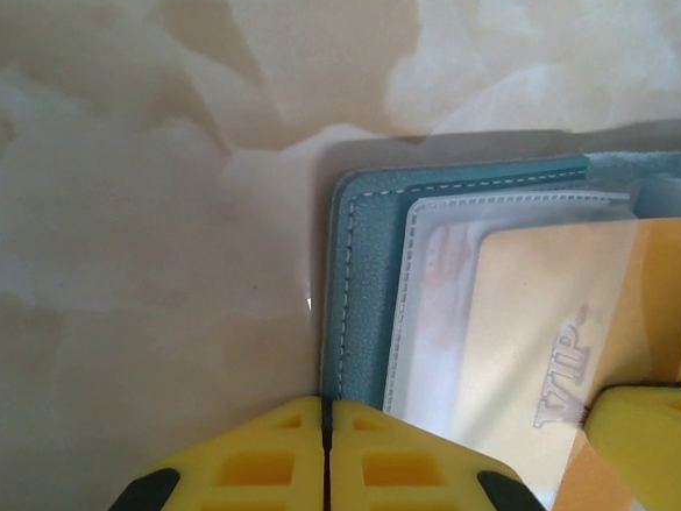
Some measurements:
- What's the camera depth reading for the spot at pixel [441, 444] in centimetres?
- The spot at pixel [441, 444] appears at a camera distance of 7.1 cm.
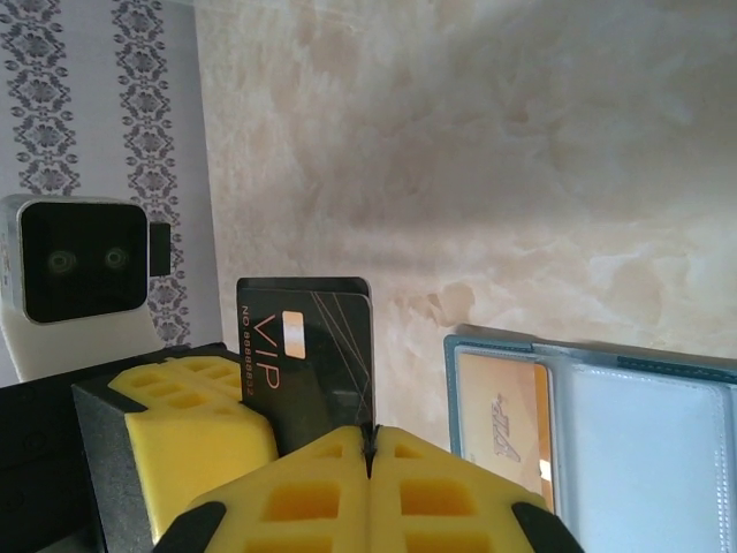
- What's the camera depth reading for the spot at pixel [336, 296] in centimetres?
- The spot at pixel [336, 296] appears at a camera distance of 9.5 cm.
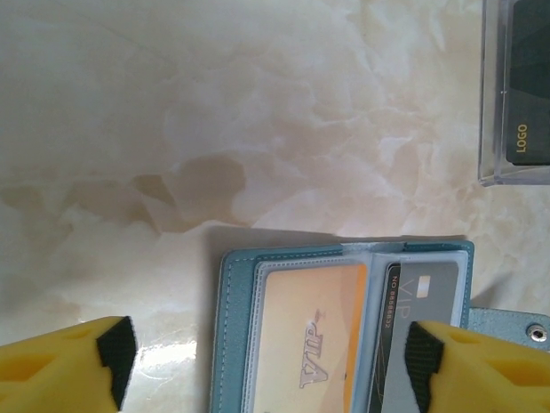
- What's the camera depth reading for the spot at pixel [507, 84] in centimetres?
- The spot at pixel [507, 84] appears at a camera distance of 19.9 cm.
